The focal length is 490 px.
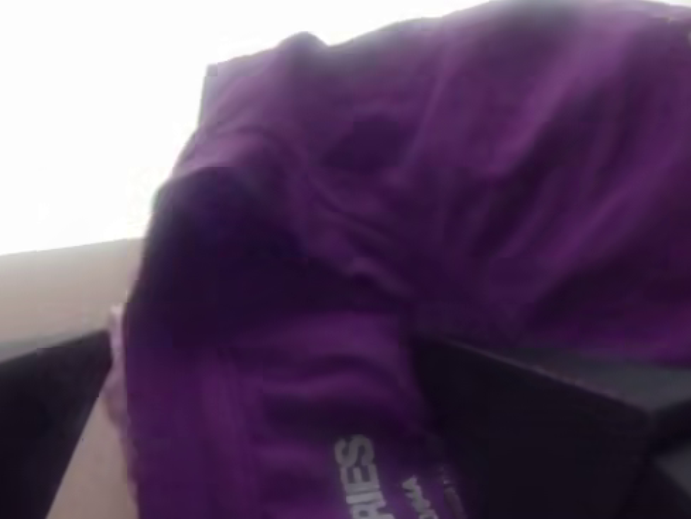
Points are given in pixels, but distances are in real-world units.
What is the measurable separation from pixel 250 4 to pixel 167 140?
0.156 meters

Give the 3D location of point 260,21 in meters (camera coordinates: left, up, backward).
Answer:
(0.067, 0.202, -0.374)

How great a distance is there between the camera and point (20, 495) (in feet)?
0.201

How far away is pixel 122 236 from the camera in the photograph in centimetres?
35.1

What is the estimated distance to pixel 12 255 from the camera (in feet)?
1.129

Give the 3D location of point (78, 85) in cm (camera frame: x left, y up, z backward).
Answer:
(24.9, 16.4, -38.7)

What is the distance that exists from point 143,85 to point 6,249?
19.8 cm

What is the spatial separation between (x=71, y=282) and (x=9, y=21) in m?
0.265

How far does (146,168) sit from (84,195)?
67 mm

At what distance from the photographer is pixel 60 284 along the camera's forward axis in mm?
315

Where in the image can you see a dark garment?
[561, 180]

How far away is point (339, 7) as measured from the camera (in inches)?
14.68

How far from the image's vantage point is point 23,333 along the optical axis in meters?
0.282

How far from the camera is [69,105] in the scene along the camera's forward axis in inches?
15.69

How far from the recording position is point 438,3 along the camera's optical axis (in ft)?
1.230
